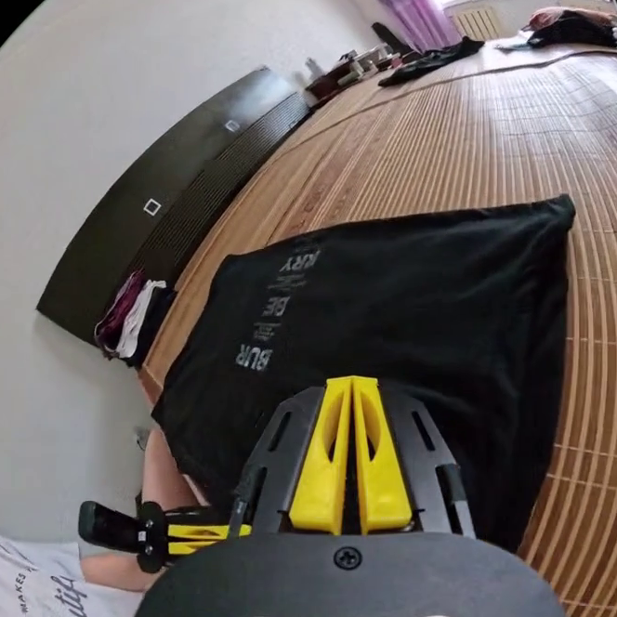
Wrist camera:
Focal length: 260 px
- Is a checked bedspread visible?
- No.
- Point to a dark headboard. (Use "skip" if it's out of view.)
- 177,208
- Give the pixel coordinates of a black t-shirt. (Use "skip" if it's out of view.)
- 410,328
